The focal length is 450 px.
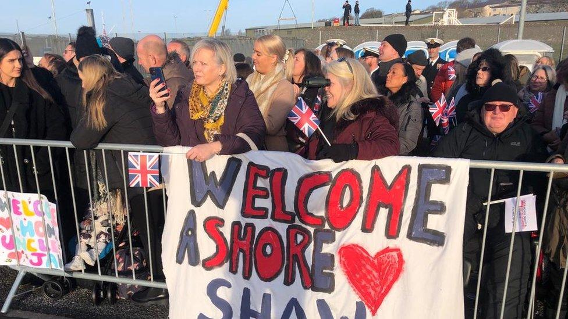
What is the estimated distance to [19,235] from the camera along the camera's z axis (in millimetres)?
3832

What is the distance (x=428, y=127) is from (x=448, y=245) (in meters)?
2.31

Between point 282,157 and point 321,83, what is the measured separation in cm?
56

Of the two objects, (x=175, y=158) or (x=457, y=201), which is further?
(x=175, y=158)

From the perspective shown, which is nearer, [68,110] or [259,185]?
[259,185]

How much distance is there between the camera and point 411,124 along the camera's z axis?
4.09 m

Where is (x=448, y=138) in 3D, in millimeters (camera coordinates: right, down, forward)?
(1269, -166, 3445)

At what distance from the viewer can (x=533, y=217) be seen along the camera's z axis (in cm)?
279

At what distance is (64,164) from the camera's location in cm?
444

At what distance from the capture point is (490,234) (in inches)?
127

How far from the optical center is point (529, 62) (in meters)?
11.6

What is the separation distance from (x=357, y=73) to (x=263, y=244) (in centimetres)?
138

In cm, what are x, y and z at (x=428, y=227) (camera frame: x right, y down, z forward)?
(90, 43, 281)

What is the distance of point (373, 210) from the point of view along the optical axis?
9.47ft

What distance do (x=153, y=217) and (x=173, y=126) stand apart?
939 mm

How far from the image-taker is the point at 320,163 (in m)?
2.98

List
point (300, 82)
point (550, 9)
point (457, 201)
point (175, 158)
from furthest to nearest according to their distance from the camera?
point (550, 9), point (300, 82), point (175, 158), point (457, 201)

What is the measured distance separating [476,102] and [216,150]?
209 cm

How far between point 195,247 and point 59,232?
1468mm

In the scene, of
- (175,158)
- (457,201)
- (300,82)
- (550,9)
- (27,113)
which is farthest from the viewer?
(550,9)

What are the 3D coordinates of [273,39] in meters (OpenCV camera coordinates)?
(-0.09, -1.12, 4.18)

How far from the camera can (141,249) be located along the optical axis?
13.4 ft
